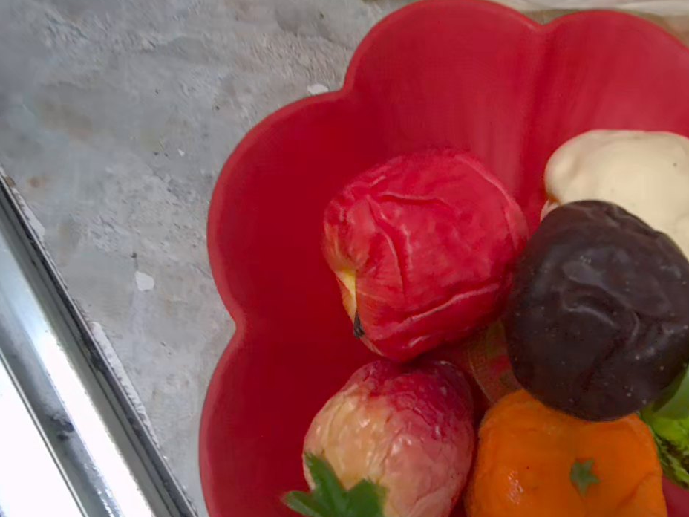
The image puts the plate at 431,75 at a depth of 20.6 centimeters.
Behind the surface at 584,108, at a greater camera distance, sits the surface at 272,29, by 4.2 centimeters.
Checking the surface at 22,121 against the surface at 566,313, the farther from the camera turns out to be the surface at 22,121.
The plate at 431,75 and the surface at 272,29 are 9.3 centimeters apart.
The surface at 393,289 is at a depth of 15.2 centimeters.
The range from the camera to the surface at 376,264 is 15.4 centimeters.
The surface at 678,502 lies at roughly 17.0 centimeters from the camera.
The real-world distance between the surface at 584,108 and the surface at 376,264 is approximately 13.5 centimeters.
